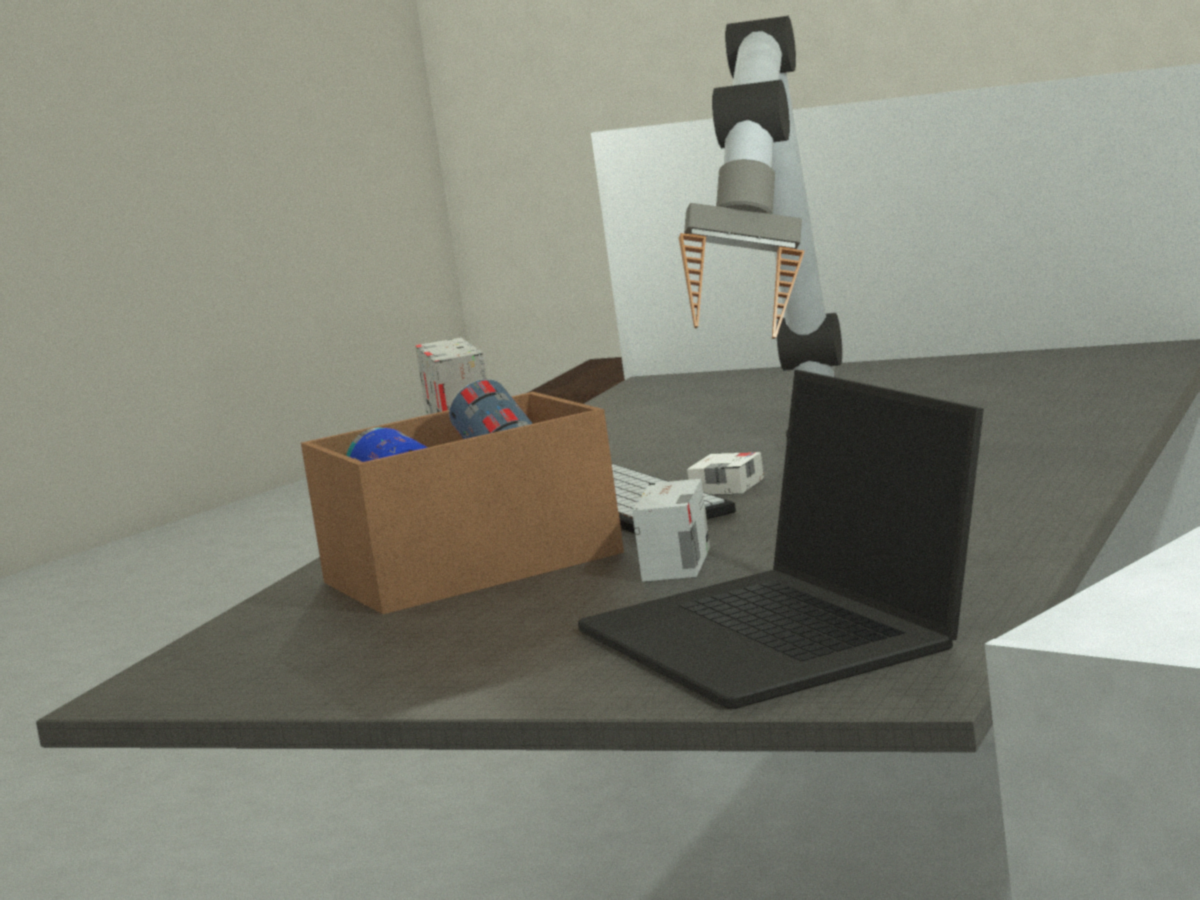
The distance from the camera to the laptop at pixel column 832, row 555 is 7.5 ft.
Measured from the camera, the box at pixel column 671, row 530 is 8.0 ft away.
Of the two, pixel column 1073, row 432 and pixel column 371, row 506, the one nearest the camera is pixel column 371, row 506.
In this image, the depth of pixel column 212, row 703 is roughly 7.3 ft.
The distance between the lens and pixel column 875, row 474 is 7.2 ft.
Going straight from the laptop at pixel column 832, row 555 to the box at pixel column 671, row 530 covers 0.7 ft.
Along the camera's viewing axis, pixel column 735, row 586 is 7.7 ft out.
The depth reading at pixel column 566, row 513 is 8.4 ft.
